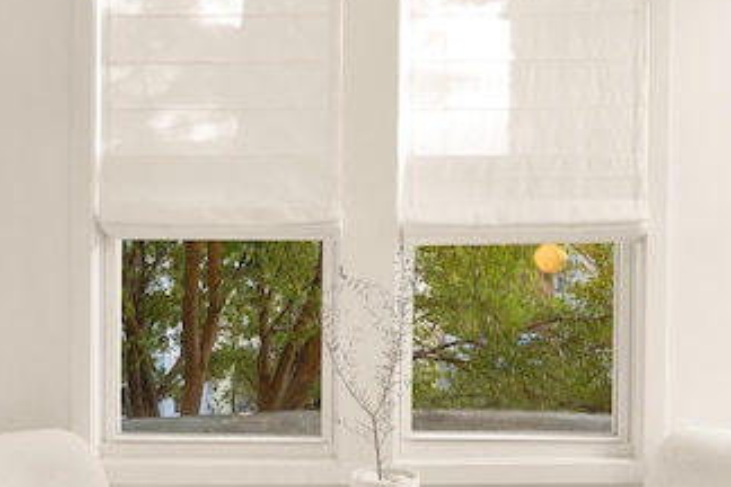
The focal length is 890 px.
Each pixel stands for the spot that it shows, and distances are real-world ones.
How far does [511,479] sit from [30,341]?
1.61 m

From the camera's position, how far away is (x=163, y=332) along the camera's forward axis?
3.05m

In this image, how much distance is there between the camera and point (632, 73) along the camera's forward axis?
9.60 feet

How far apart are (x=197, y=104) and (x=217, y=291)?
2.07ft

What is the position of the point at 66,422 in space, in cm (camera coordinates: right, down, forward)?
(-97, 58, 285)

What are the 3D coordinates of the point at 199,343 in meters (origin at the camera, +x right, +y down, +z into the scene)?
(-0.57, 0.35, 3.05)

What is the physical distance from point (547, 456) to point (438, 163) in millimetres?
1034

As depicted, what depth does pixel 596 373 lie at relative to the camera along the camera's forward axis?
3.04 meters

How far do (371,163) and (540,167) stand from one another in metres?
0.55

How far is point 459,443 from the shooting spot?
2973 millimetres

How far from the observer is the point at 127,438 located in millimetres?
2964

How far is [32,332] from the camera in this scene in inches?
113

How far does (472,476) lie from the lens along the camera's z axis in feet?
9.31

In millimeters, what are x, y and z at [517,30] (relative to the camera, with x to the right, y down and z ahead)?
(494, -689, 2936)

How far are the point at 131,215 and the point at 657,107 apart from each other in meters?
1.72

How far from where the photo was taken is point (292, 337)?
3.03 metres

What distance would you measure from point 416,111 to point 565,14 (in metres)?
0.57

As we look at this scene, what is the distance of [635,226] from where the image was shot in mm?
2874
